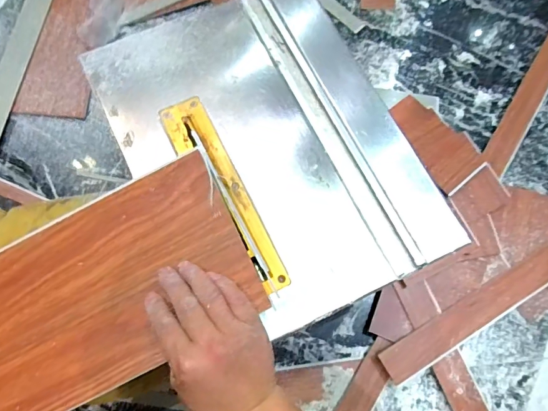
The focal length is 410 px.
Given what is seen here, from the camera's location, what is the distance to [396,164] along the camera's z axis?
46.8 cm

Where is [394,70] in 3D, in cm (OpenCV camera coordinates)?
(24.3, -26.9, 85.8)

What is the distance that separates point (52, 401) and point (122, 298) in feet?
0.37

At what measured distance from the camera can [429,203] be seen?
1.491 ft

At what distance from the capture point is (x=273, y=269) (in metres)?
0.42

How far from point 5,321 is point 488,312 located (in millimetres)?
671

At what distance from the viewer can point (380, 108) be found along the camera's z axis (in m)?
0.49

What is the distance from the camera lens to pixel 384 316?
661mm

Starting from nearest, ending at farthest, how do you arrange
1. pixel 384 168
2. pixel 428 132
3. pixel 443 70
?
pixel 384 168 → pixel 428 132 → pixel 443 70

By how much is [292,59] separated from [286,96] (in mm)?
55

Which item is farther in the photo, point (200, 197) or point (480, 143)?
point (480, 143)

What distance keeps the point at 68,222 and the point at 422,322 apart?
537 mm

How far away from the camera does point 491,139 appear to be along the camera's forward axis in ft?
2.63

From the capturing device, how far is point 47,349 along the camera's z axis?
15.34 inches

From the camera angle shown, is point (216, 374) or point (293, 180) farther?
point (293, 180)

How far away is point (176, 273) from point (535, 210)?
65.9cm

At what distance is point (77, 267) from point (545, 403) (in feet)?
2.36

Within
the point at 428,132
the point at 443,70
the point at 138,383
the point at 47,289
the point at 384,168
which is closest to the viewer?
the point at 47,289

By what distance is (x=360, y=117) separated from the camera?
0.49m

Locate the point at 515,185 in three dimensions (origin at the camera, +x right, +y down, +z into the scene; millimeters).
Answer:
(452, -36, 785)

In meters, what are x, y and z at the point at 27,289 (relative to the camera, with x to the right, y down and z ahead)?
(-0.252, 0.086, 0.414)

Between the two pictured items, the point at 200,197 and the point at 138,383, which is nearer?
the point at 200,197

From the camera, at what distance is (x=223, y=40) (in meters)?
0.52
